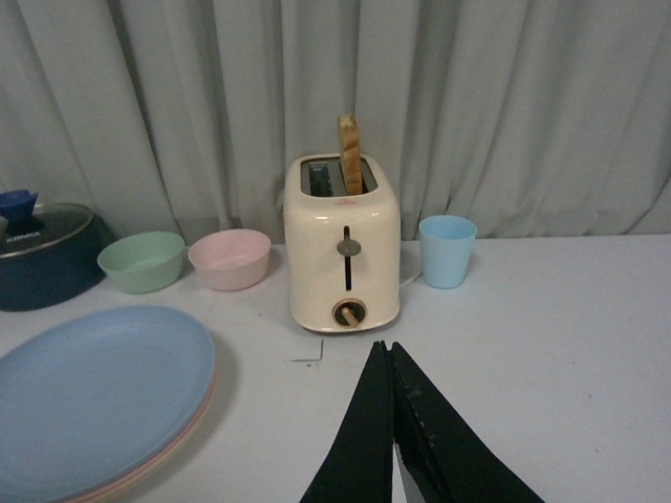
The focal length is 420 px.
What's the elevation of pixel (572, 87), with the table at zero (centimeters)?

25.3cm.

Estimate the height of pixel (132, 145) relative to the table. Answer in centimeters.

18.9cm.

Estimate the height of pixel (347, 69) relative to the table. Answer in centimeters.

28.2cm.

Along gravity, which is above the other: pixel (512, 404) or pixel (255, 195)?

Pixel (255, 195).

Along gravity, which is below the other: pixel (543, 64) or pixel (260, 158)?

Pixel (260, 158).

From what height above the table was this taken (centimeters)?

33.3cm.

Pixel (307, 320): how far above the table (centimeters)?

2.8cm.

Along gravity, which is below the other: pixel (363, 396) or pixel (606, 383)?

Pixel (606, 383).

